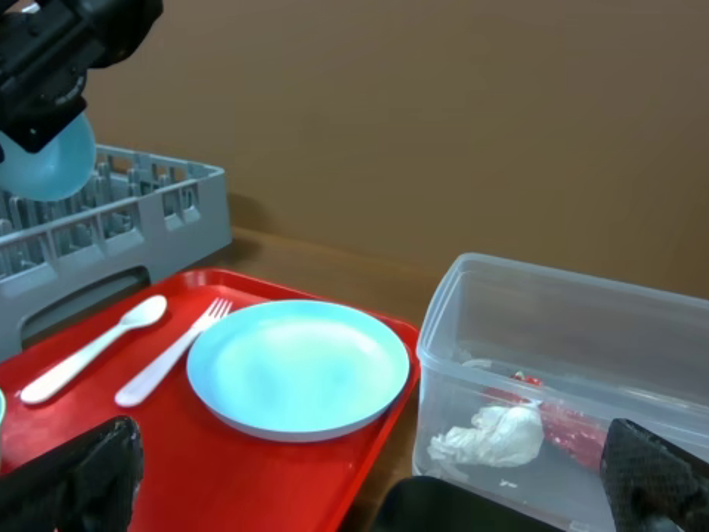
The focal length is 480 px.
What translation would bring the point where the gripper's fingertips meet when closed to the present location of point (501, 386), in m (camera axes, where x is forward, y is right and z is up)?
(0.165, 0.077, -0.031)

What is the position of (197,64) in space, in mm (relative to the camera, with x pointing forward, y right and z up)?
(665, -216, 278)

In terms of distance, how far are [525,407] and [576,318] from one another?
0.583ft

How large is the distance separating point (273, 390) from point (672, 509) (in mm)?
344

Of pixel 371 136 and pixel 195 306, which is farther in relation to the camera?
pixel 371 136

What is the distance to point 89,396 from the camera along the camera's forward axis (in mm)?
372

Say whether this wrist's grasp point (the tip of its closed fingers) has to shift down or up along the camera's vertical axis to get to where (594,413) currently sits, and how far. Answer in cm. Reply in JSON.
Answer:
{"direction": "down", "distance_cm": 4.2}

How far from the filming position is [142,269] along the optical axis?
535mm

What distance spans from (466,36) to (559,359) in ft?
1.17

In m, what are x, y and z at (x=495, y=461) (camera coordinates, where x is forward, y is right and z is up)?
(0.283, 0.085, -0.117)

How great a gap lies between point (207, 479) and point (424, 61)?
0.48m

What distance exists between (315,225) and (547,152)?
321 millimetres

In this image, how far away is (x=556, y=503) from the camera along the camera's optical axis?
27.9 centimetres

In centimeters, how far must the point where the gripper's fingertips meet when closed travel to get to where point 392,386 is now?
29.6

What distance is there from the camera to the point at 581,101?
0.50 meters

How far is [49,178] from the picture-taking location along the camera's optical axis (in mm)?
441

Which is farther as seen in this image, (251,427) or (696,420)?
(696,420)

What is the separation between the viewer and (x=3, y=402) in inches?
11.74

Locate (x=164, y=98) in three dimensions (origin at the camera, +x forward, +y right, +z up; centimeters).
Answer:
(70.6, -27.6, 24.5)

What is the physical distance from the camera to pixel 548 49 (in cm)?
49.4

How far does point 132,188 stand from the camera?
0.70 meters

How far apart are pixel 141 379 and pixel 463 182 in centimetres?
40.8

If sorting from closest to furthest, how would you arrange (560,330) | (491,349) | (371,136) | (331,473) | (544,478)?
(544,478)
(331,473)
(560,330)
(491,349)
(371,136)

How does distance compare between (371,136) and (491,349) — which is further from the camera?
(371,136)

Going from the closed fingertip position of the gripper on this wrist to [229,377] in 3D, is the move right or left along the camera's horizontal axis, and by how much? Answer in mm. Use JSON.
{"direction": "left", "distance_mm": 106}

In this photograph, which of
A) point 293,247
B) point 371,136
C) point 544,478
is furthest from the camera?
point 293,247

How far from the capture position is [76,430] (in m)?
0.34
